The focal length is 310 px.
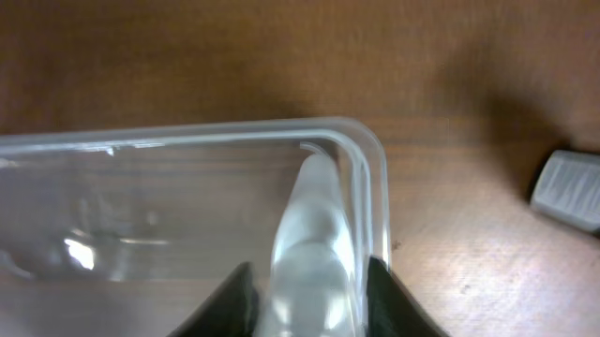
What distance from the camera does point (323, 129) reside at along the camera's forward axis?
217 millimetres

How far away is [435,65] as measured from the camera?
203 millimetres

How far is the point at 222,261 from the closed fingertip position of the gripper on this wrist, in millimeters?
163

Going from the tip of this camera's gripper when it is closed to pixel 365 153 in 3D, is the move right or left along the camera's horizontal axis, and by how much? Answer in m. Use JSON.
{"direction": "right", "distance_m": 0.048}

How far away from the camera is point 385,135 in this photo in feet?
0.700

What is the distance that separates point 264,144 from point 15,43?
8.03 inches

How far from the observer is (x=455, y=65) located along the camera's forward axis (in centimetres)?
20.1

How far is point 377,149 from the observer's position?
0.707 feet

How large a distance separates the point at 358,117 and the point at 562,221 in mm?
161

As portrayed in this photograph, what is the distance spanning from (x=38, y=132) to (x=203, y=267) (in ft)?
0.553

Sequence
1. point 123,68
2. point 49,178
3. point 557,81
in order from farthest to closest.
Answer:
point 49,178, point 123,68, point 557,81

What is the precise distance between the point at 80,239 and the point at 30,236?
0.045 metres

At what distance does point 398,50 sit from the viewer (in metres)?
0.203

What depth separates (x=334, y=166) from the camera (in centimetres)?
22.0

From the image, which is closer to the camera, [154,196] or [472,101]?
[472,101]

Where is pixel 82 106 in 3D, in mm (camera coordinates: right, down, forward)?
(-164, -47, 231)

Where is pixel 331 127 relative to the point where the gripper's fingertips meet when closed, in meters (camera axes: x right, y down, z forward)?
(0.024, -0.063, 0.121)

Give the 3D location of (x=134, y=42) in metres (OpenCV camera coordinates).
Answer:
(-0.118, -0.091, 0.219)

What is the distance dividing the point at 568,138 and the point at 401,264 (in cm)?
14.2

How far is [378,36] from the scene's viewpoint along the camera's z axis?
0.666ft

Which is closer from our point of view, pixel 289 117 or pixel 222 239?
pixel 289 117

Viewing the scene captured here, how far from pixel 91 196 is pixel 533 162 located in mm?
332

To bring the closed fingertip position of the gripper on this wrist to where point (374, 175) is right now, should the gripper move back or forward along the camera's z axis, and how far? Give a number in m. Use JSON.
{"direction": "forward", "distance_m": 0.124}

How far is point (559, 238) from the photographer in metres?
0.214

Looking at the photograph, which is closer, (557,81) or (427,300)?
(557,81)

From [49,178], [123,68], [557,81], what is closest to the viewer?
[557,81]

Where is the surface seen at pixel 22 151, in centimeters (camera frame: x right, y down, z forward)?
(-22.1, -1.3, 24.2)
